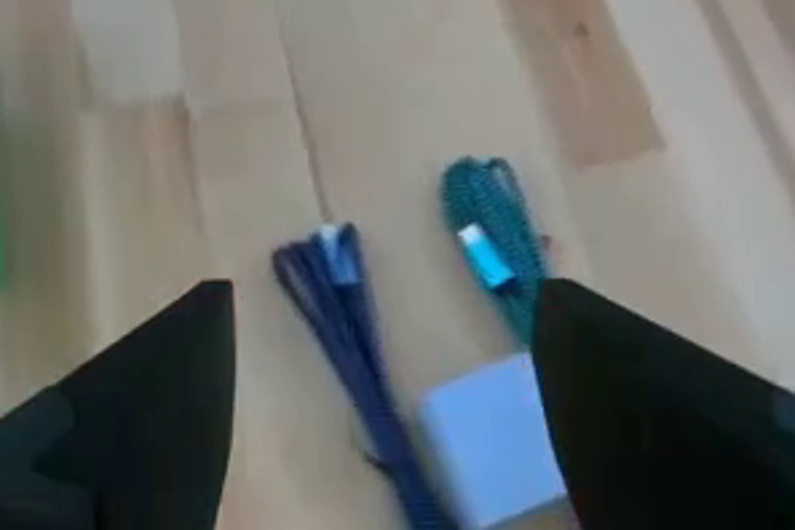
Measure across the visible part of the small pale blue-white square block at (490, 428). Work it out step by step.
Real size ≈ 4.1 cm
Edge pixels: (471, 376), (521, 512)
Size in pixels = √((521 − 471)² + (512 − 376)²) = 145 px
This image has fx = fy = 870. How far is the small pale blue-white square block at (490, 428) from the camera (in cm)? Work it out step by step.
Distance = focal length × real size / size in pixels = 870 × 4.1 / 145 = 24.6 cm
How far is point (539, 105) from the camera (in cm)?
33.9
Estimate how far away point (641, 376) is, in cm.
7.8
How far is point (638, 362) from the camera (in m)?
0.080
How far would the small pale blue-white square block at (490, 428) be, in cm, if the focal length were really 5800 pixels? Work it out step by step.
Distance = focal length × real size / size in pixels = 5800 × 4.1 / 145 = 164.0 cm
